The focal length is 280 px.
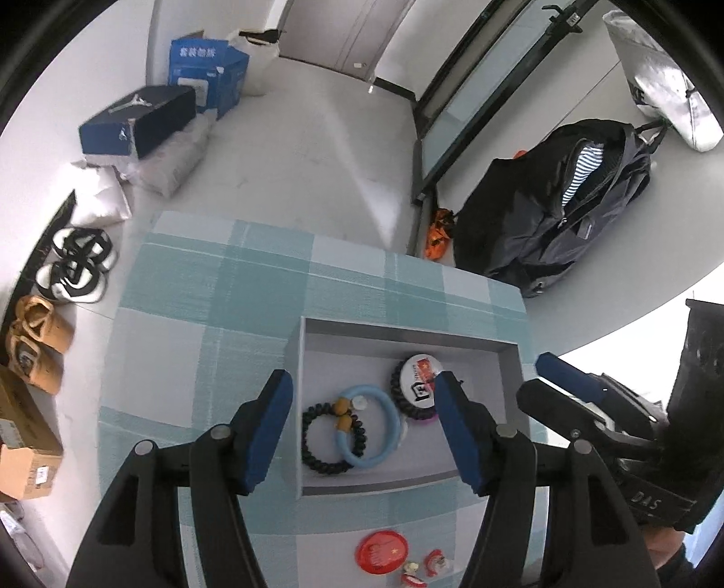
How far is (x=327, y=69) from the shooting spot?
162.4 centimetres

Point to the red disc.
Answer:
(382,550)

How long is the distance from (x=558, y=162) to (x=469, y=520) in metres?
0.422

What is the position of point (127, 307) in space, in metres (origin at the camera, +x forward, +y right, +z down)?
(0.154, -0.175, 0.007)

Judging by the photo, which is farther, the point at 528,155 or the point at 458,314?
the point at 528,155

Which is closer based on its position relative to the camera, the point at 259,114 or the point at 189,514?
the point at 189,514

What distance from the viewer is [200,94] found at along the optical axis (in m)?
0.763

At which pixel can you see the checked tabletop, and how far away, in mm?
[204, 353], 169 mm

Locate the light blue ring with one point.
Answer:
[393,419]

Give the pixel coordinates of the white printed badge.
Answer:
(420, 378)

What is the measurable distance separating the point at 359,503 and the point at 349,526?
0.069ft

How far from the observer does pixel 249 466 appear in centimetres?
6.1

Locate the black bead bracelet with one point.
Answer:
(312, 446)

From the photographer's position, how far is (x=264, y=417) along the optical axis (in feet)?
0.263

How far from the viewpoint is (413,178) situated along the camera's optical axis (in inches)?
46.06

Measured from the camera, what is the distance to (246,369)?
0.177 m

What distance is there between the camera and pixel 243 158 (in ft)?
2.789

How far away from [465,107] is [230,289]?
3.754 ft

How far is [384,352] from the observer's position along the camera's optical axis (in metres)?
0.207

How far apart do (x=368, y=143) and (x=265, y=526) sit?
139.6 cm

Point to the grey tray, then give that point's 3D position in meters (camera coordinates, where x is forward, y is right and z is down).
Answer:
(407, 333), at (0.176, 0.029, 0.025)

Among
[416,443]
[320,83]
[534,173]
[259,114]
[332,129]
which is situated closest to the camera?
[416,443]

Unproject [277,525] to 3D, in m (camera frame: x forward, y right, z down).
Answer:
(0.132, -0.057, 0.154)
